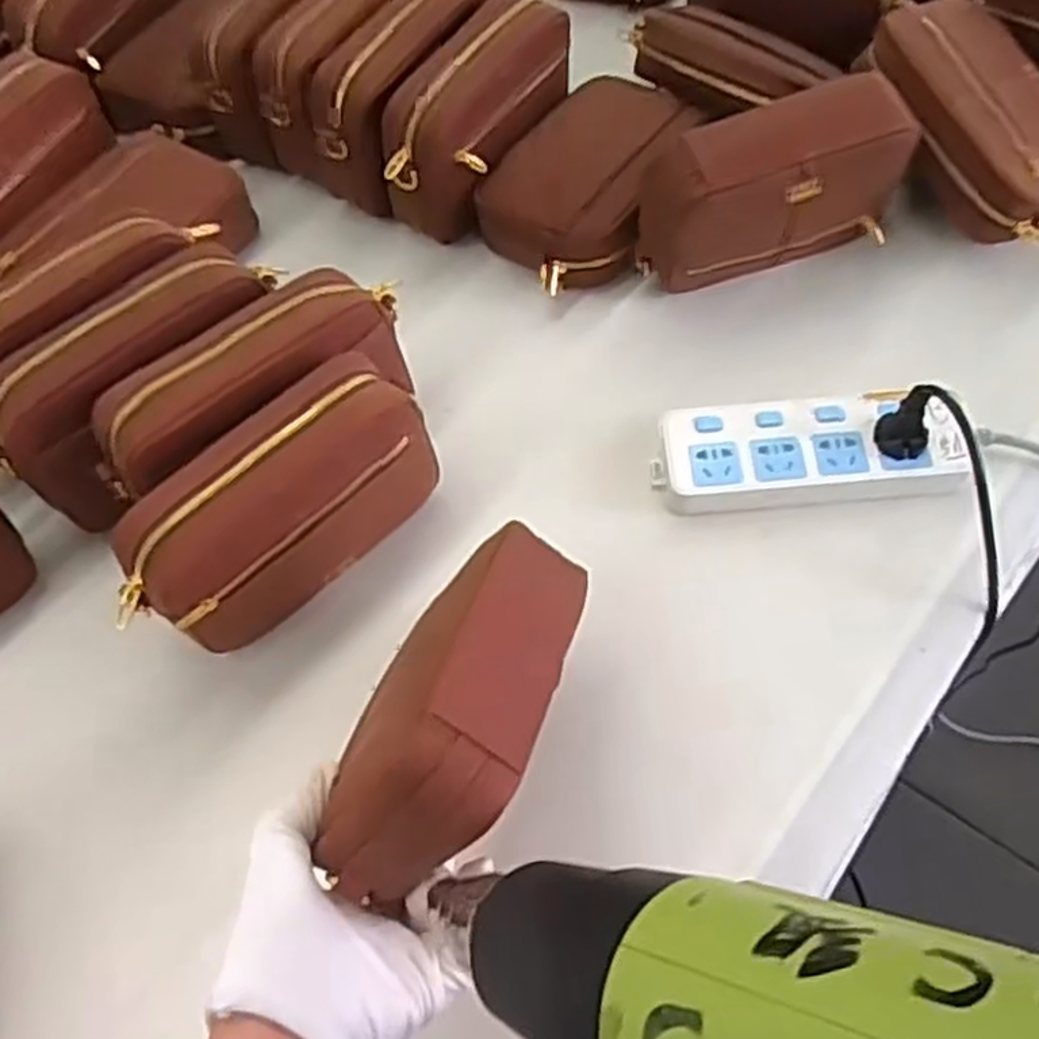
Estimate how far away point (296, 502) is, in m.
0.545
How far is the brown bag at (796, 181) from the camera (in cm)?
68.8
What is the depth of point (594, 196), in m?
0.732
